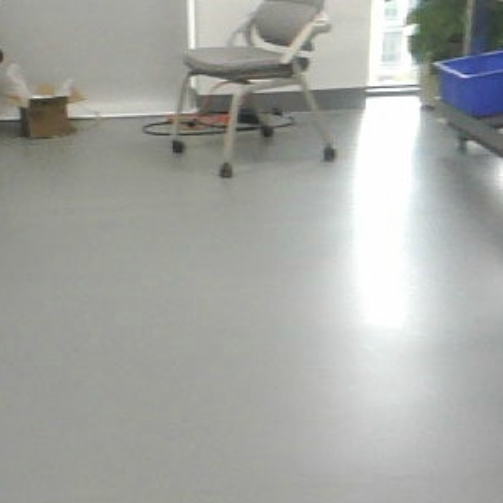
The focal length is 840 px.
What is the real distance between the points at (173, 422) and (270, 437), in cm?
21.0
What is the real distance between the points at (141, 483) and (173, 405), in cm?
31.6
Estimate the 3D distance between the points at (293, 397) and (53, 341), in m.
0.658
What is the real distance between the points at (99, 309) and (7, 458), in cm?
66.3
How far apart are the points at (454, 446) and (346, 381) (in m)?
0.326
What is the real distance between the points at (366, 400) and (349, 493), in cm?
34.5
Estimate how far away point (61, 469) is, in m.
1.621
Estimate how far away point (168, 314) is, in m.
2.250
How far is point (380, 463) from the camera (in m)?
1.621
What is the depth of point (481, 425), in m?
1.707
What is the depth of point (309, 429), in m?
1.736
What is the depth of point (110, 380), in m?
1.928
